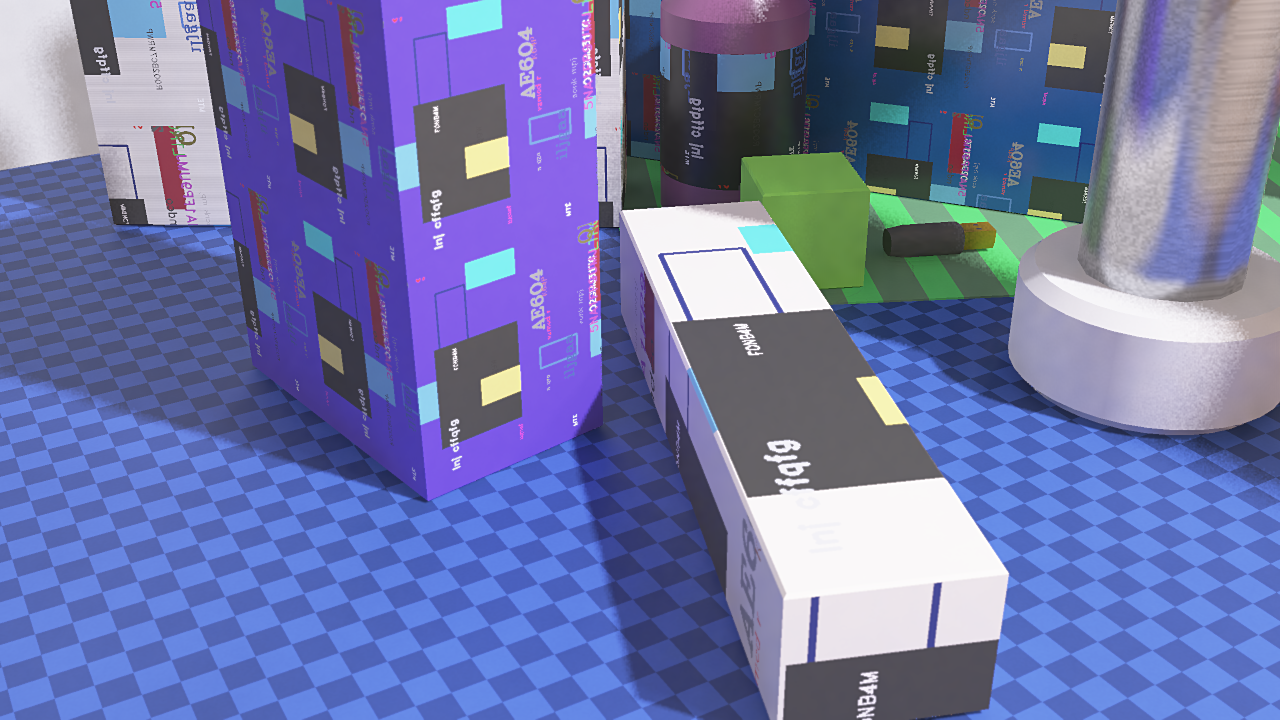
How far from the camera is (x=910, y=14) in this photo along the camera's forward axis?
20.18 inches

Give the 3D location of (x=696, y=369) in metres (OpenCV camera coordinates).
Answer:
(0.014, 0.002, 0.349)

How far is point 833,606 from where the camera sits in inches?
10.72

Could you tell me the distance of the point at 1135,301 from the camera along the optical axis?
0.386 m

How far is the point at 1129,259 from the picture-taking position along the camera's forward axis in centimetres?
38.6

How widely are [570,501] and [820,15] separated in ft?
0.810

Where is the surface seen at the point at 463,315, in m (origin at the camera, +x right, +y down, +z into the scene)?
(-0.044, -0.011, 0.348)

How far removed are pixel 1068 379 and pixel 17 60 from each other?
687 millimetres

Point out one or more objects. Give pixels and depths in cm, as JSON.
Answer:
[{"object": "box", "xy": [806, 478], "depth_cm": 30.5}]

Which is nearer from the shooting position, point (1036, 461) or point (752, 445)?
point (752, 445)

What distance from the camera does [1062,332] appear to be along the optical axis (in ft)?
1.282

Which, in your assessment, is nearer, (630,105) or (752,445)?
(752,445)

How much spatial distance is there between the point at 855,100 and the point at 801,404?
0.234m

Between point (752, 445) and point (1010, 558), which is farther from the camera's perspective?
point (1010, 558)

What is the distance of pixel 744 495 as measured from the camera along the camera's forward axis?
299 mm

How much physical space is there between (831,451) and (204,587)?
15.1cm

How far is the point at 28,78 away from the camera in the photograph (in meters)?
0.846

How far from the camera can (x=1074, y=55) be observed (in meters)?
0.495
